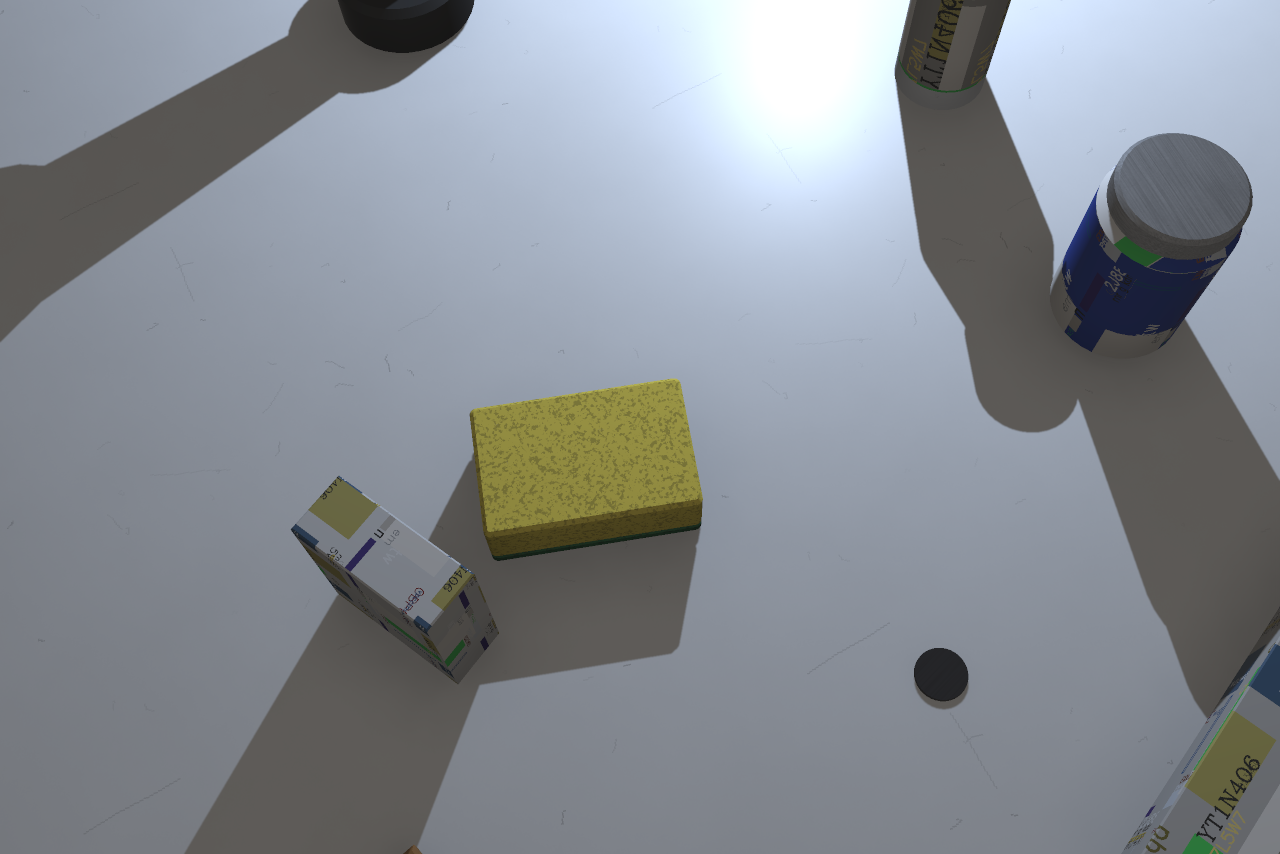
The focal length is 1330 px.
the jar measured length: 115 mm
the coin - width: 24 mm
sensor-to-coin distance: 602 mm
